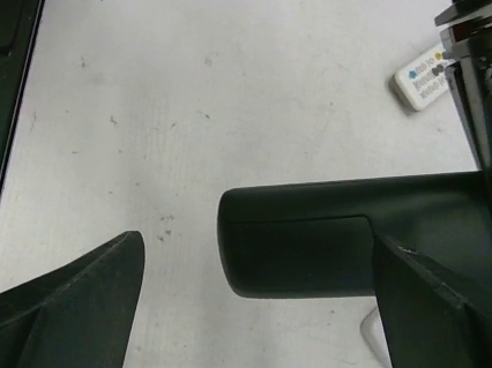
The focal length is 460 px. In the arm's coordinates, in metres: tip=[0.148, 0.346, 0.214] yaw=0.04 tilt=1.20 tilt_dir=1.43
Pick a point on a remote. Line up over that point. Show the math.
Remote: at (314, 242)
Spot straight below the gripper: (225, 257)
Error right in the image ~ 0.026 m
Error up in the image ~ 0.005 m
Image right, in the arm's axes = (cos(yaw), sin(yaw)) = (cos(0.04), sin(0.04)) = (0.999, 0.040)
Image up, in the arm's axes = (-sin(yaw), cos(yaw)) = (-0.040, 0.999)
Move = error right * image right + error up * image up = 0.026 * (0.999, 0.040) + 0.005 * (-0.040, 0.999) = (0.026, 0.006) m
New position = tip + move = (0.148, 0.346) + (0.026, 0.006) = (0.174, 0.352) m
Length of the move = sqrt(0.026**2 + 0.006**2) = 0.027 m
Already lined up (within 0.02 m)? 0.027 >= 0.02, so no
